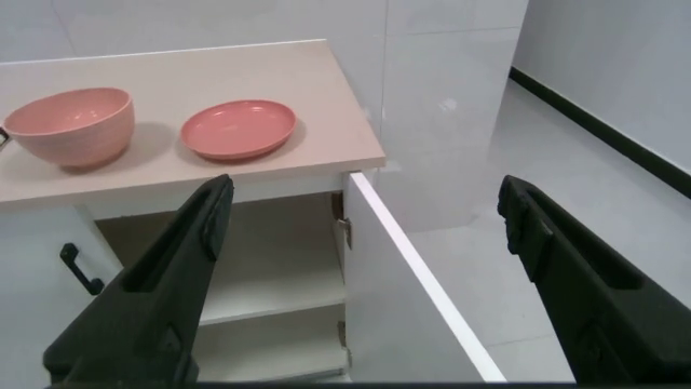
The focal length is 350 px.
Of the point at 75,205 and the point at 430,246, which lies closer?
the point at 75,205

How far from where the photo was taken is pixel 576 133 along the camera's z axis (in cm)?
183.5

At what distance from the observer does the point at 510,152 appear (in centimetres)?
173.7

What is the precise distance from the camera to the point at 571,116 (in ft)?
6.301

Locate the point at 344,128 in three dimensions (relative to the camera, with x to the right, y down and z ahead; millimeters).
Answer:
(5, -106, 543)

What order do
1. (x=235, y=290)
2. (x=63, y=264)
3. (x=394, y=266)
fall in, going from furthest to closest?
(x=235, y=290)
(x=63, y=264)
(x=394, y=266)

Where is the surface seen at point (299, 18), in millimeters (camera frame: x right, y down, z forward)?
(-109, -460, 906)

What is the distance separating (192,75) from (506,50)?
2.881 ft

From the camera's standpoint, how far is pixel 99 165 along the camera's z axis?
0.487m

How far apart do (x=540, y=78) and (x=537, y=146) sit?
0.577 m

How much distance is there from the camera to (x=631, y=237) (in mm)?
1331

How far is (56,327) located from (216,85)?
52.4 centimetres

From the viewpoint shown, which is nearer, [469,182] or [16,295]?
[16,295]

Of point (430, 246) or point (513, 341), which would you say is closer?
point (513, 341)

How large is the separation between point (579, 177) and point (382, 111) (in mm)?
1075

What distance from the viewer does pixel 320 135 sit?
52.8cm

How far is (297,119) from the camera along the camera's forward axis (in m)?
0.573

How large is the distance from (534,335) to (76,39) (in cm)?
149.6

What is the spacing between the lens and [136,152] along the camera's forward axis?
0.510 metres

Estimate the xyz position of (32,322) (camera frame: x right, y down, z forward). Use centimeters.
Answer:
(-52.7, 21.4, 60.3)

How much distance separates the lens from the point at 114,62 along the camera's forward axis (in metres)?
0.855

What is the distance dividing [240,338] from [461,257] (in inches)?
31.58

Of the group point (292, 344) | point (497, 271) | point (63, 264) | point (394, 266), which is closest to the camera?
point (394, 266)
